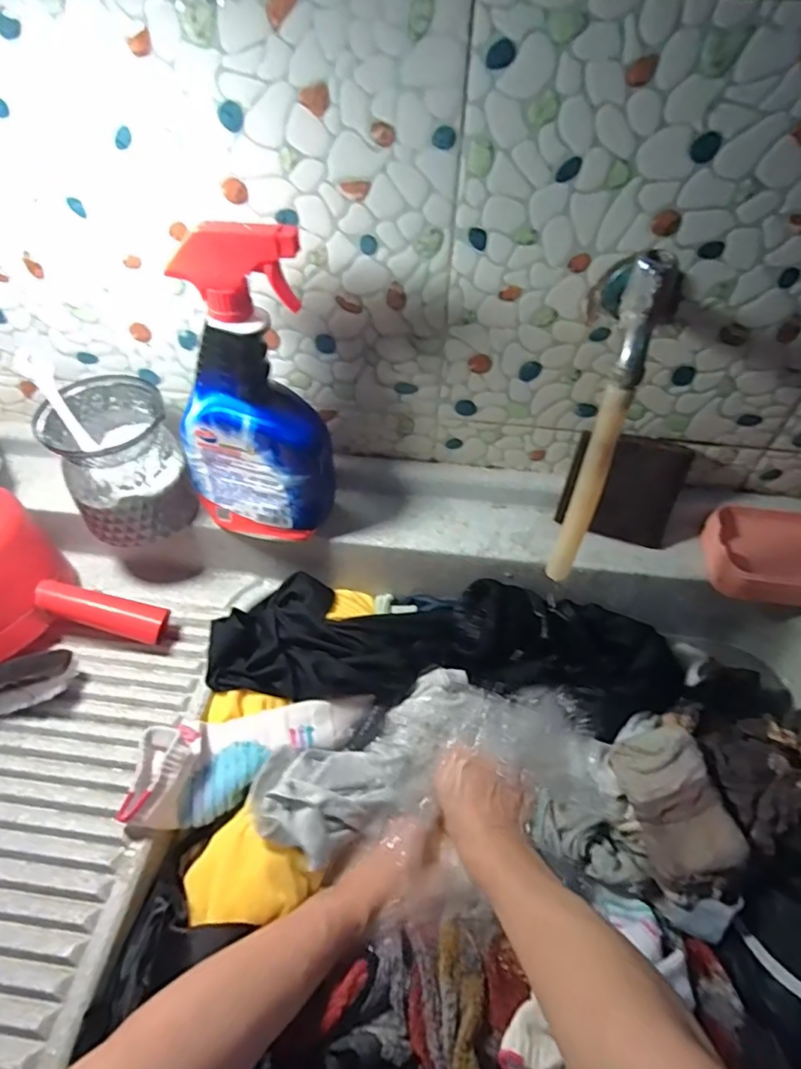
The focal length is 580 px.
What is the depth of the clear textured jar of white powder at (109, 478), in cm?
53.8
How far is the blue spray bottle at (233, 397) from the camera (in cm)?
48.4
